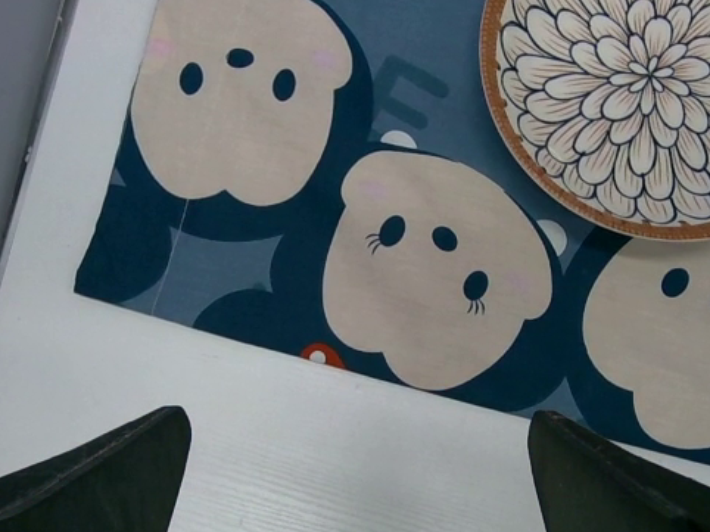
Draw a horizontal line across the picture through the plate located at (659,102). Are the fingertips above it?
No.
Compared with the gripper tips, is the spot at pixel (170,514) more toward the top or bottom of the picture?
Bottom.
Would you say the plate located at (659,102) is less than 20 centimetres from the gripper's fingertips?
No.
